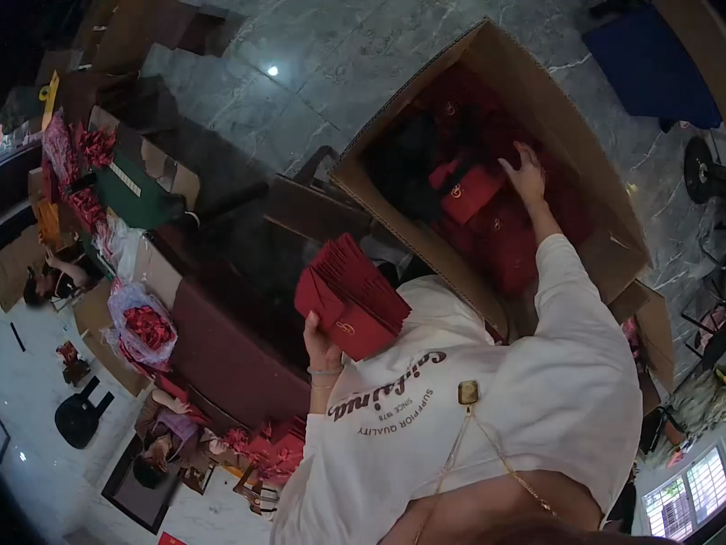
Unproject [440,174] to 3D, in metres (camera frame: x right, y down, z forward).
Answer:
(0.171, -0.221, 0.584)

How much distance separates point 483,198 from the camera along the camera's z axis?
60.3cm

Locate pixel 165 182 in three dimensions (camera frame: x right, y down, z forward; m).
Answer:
(-0.761, -0.343, 0.826)

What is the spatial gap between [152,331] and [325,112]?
111.6 centimetres

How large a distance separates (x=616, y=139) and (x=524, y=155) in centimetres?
110.7

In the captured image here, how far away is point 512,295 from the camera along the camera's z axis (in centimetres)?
68.5

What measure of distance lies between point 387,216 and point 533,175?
0.34m

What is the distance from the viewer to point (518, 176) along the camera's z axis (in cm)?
47.7

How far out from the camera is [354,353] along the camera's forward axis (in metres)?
0.42

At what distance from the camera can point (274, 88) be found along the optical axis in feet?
3.48

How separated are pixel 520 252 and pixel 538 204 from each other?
8.89 inches

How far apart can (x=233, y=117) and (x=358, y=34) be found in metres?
0.73

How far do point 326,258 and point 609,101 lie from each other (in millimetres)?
1533

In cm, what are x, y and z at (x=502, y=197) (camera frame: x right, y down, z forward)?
(35.3, -19.4, 62.8)

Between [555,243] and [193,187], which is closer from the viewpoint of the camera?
[555,243]

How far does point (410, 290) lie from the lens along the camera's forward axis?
510mm

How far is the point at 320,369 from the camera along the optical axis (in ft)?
1.48

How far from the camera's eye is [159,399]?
1.08 metres

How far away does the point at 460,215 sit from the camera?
622mm
